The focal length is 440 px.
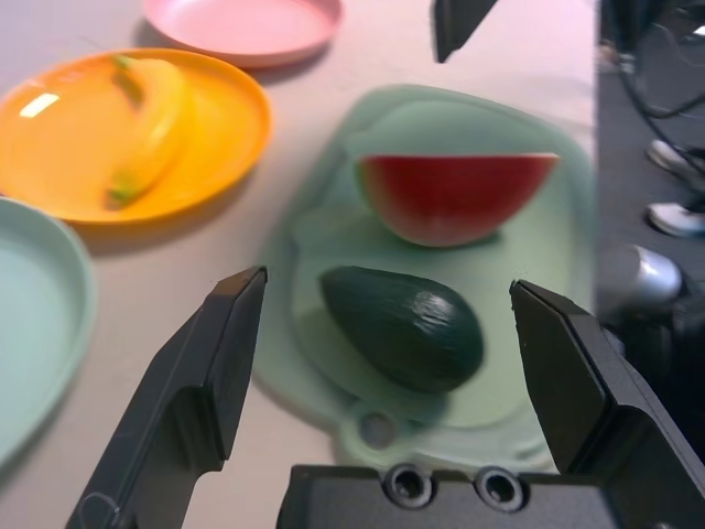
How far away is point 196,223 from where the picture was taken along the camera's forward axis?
307 millimetres

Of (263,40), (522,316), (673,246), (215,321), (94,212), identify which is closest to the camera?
(215,321)

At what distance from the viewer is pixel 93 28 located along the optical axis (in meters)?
0.436

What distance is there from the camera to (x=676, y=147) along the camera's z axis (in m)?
1.660

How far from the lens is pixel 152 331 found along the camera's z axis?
0.257 m

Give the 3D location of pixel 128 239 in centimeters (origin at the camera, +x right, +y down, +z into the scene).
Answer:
(-15.2, -1.8, 29.5)

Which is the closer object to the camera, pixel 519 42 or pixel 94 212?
pixel 94 212

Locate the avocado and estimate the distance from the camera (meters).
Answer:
(402,325), 0.207 meters

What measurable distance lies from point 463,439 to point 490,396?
30 millimetres

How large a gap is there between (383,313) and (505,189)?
127mm

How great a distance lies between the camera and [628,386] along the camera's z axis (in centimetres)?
8.0

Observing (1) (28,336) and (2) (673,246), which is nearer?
(1) (28,336)

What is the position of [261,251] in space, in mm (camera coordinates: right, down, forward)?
(-61, -10, 295)

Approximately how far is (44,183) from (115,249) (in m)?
0.081

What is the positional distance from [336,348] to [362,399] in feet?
0.110

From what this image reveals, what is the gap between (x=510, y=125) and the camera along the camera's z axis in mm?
393

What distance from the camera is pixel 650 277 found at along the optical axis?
488 mm

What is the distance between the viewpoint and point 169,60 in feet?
1.277
